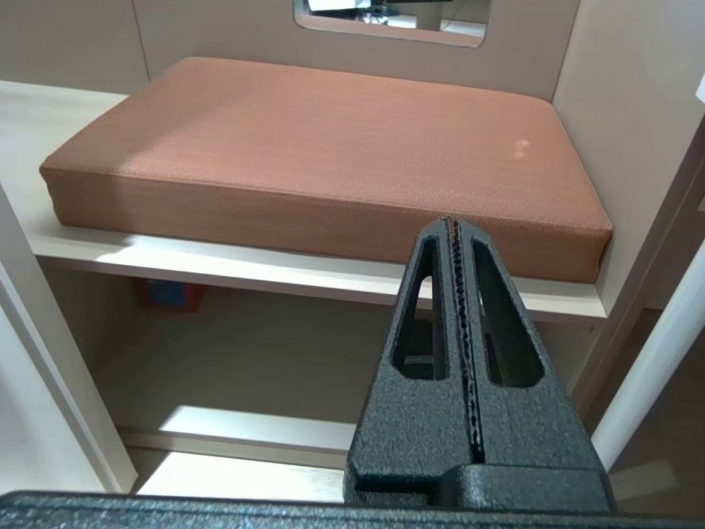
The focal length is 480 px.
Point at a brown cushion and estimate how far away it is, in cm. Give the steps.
Location: (327, 139)
Edges: (76, 134), (595, 193)
Apparent size = √((595 - 76)² + (193 - 134)²) = 522 px
Actual size ≈ 64.9 cm
Distance from the camera = focal length · actual size / apparent size = 480 · 64.9 / 522 = 59.7 cm
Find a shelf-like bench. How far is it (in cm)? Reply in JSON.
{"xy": [283, 271], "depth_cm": 56.6}
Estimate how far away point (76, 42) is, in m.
0.843
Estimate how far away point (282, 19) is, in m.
0.820
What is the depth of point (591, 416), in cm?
66.5
